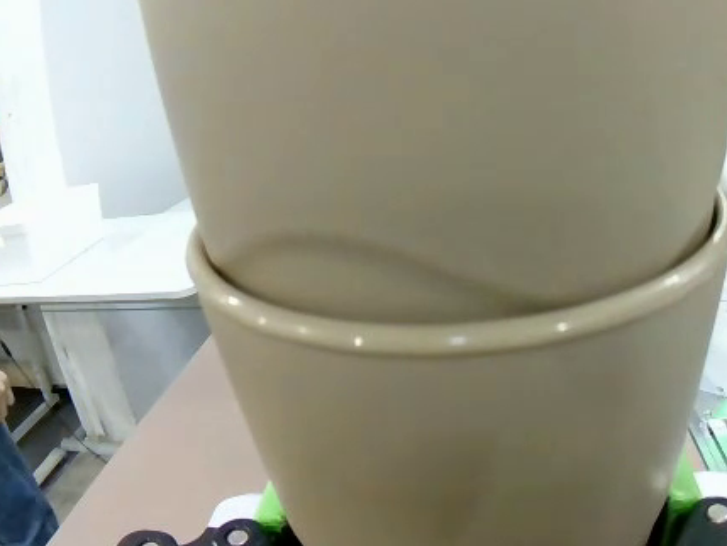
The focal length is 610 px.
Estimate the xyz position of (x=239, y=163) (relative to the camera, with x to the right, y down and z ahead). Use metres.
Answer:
(-0.014, -0.012, 0.065)

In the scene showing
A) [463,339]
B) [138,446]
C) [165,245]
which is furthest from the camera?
[165,245]

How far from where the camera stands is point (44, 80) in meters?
1.709

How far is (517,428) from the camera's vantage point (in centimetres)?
6.9

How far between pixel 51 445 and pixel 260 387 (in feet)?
8.579

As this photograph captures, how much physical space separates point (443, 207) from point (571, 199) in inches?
0.52

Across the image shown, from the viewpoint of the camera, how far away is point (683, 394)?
78 mm

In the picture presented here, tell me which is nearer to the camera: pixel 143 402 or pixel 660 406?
pixel 660 406

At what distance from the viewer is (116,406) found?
212.8 cm

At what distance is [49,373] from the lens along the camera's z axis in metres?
2.507

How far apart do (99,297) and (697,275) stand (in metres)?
1.242

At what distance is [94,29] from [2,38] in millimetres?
357

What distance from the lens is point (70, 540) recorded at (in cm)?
49.5

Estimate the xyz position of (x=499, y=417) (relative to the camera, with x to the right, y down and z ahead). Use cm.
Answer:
(1.5, 1.7, 6.9)

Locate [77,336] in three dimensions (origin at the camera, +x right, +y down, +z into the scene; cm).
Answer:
(-102.3, 23.0, 203.1)

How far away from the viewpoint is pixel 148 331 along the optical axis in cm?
225.7

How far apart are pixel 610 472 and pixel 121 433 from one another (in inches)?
93.77

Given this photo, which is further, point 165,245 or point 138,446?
point 165,245

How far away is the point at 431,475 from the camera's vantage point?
2.94 inches

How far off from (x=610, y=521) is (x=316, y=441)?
0.152 feet

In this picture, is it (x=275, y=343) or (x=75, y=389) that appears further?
(x=75, y=389)

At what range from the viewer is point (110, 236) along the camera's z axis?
1581mm

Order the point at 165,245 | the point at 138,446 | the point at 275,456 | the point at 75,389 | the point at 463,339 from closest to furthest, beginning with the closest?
the point at 463,339 → the point at 275,456 → the point at 138,446 → the point at 165,245 → the point at 75,389
